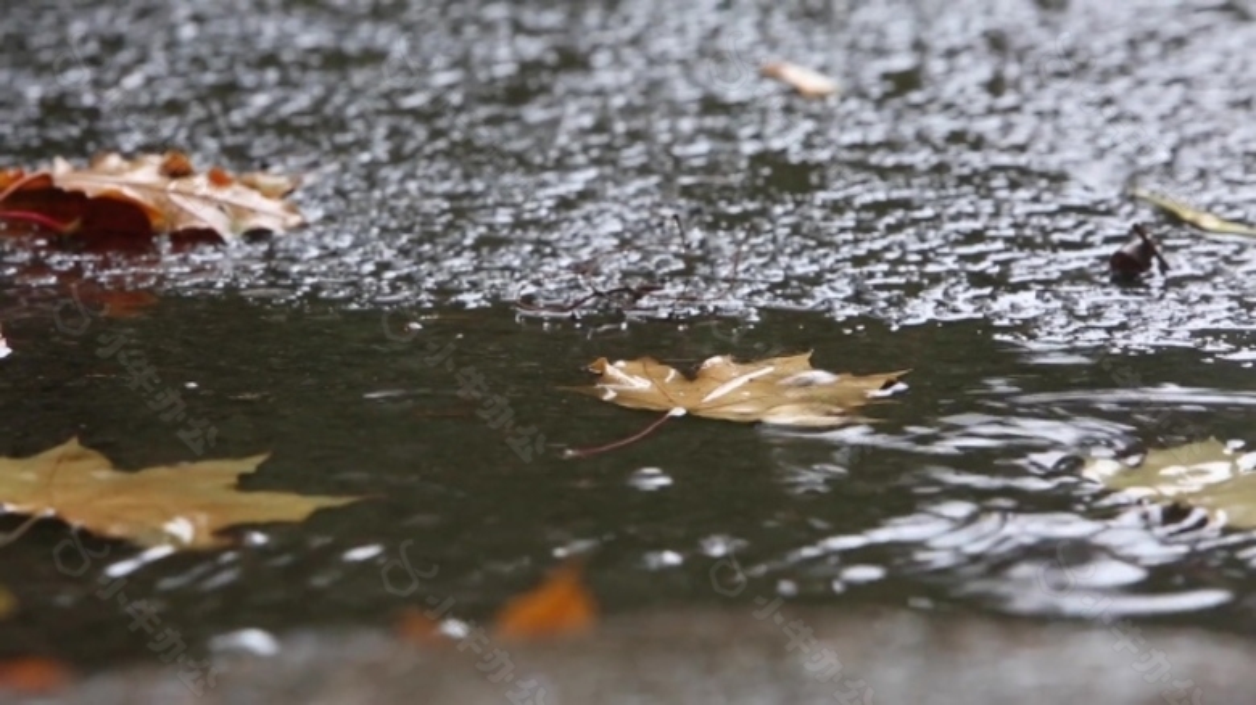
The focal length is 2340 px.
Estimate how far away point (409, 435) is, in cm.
74.7
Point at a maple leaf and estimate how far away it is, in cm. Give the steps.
Position in the image: (741, 388)
Edges: (577, 388), (892, 385)
Size in the image = sqrt((892 - 577)^2 + (388 - 385)^2) = 315 px
Real size: about 10.6 cm
Distance from the camera = focal length * real size / size in the image = 2340 * 10.6 / 315 = 78.7 cm
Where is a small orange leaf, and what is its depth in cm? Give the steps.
Position in the image: (549, 607)
Edges: (495, 634), (588, 591)
Size in the image = sqrt((588 - 495)^2 + (634 - 591)^2) = 102 px
Real size: about 2.8 cm
Distance from the camera = focal length * real size / size in the image = 2340 * 2.8 / 102 = 64.2 cm
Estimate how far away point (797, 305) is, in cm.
89.2
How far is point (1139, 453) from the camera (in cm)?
72.9
